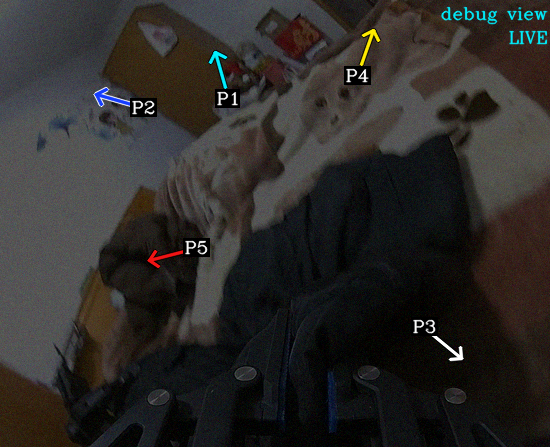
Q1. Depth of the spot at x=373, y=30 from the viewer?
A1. 0.63m

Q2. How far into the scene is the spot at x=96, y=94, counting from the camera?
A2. 2.10m

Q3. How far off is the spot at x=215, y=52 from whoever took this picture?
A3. 2.20m

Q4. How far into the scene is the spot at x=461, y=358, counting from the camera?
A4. 0.19m

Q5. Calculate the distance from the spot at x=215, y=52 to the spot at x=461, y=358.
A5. 2.72m

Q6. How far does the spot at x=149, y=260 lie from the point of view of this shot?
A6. 0.99m

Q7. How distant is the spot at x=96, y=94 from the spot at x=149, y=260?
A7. 2.19m

